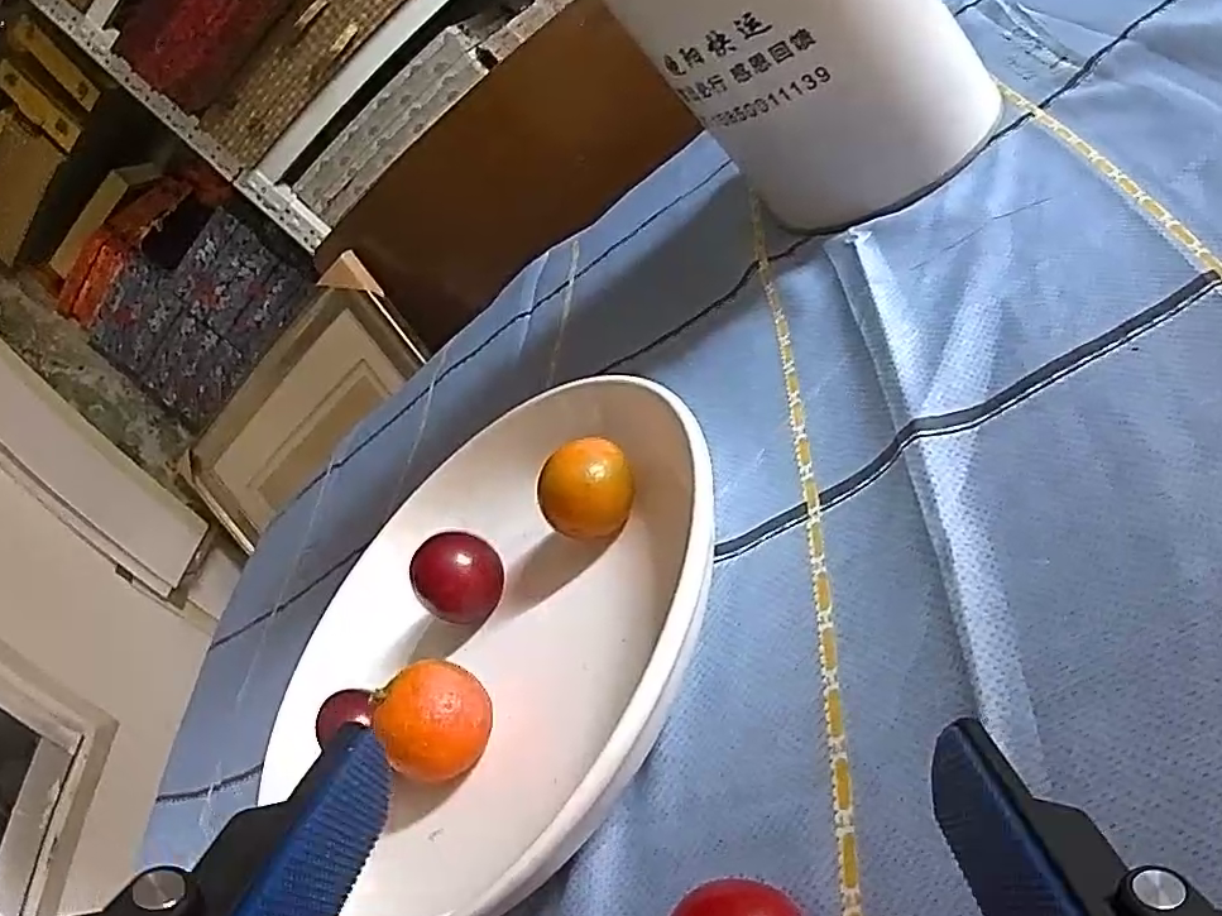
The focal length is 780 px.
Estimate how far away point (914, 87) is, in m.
0.288
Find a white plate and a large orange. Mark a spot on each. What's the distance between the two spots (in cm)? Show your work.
White plate: at (584, 650), depth ~ 27.2 cm
Large orange: at (430, 718), depth ~ 25.3 cm
Offset in the image plane ~ 5.6 cm
Depth offset = 27.2 - 25.3 = 1.9 cm
Straight-line distance = sqrt(offset in the image plane**2 + depth offset**2) = sqrt(5.6**2 + 1.9**2) = 5.9 cm
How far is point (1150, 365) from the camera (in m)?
0.185
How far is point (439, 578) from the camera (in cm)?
31.0
